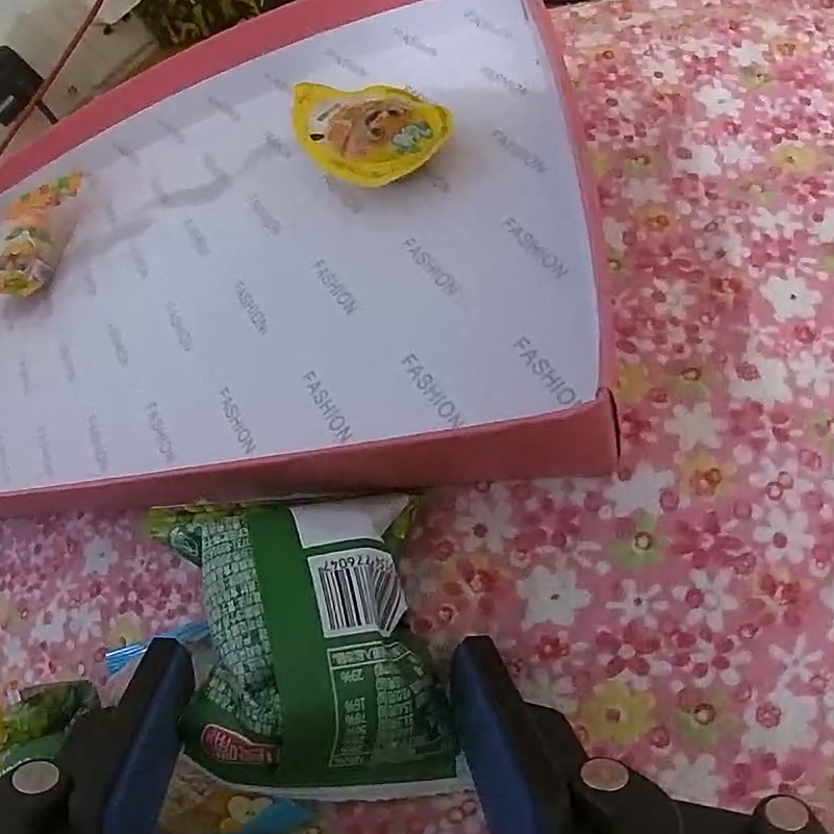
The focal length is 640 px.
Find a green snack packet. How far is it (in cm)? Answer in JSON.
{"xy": [316, 654], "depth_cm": 10.4}
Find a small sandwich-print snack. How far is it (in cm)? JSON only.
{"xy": [22, 243], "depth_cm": 22.3}
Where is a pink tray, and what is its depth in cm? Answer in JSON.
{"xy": [224, 481], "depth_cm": 13.2}
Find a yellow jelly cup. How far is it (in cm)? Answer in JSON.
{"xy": [365, 131], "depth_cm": 15.4}
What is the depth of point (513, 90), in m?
0.158
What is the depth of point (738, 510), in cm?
10.4
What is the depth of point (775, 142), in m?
0.121
